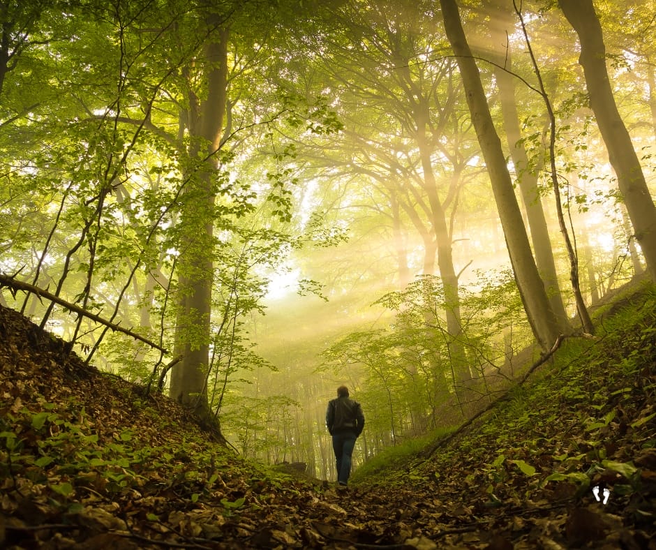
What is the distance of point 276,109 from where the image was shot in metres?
14.2

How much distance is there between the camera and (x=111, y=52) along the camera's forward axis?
9.56 metres

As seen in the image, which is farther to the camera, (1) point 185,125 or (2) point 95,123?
(1) point 185,125

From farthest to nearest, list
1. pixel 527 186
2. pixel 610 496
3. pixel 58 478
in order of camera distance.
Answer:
pixel 527 186 > pixel 58 478 > pixel 610 496

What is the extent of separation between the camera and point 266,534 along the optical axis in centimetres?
177

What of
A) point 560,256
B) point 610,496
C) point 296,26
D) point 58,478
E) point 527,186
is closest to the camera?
point 610,496

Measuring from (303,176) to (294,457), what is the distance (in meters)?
17.0

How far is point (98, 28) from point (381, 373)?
12112 mm

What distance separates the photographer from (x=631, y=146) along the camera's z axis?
6961mm

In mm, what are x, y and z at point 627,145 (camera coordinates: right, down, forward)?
(5595, -2422, 7047)

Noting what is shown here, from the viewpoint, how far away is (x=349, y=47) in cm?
1289

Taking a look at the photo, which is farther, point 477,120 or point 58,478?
point 477,120

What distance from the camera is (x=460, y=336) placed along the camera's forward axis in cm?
900

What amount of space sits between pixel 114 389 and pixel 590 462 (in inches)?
221

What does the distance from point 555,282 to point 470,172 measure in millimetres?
9444

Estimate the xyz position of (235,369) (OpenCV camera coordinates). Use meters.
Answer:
(-1.80, 1.84, 7.32)

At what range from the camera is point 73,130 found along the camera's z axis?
534cm

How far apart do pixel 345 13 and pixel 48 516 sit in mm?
13136

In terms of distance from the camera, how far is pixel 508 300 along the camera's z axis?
30.6 ft

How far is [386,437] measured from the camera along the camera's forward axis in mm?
19922

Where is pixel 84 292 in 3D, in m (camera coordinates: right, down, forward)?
(-3.22, 0.23, 4.96)

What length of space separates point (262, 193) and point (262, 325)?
341 inches

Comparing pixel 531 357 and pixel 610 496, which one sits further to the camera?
pixel 531 357
